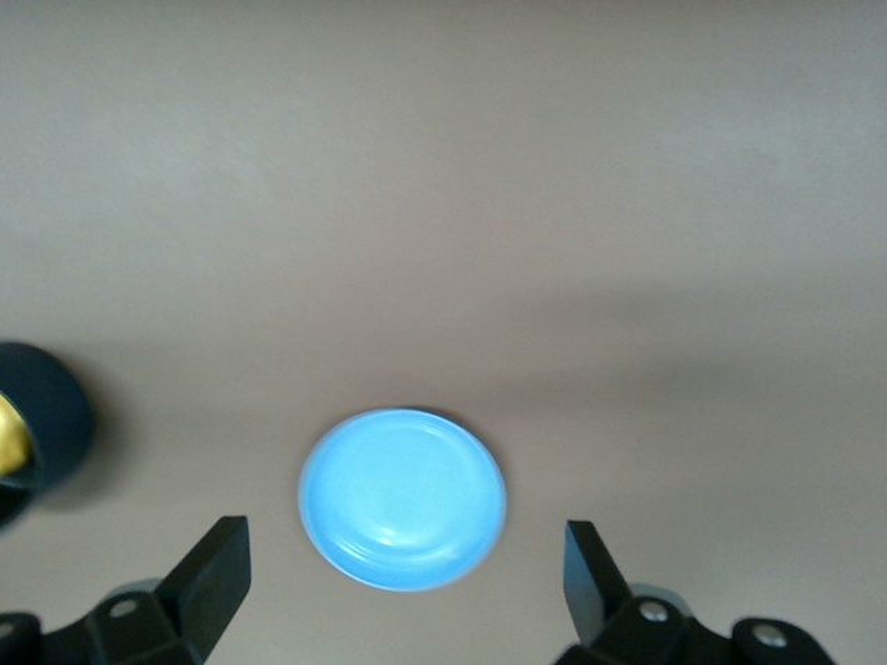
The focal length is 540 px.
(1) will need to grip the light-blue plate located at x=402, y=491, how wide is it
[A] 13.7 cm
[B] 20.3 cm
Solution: [B] 20.3 cm
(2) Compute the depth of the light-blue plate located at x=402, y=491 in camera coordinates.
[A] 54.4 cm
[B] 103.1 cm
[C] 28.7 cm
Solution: [A] 54.4 cm
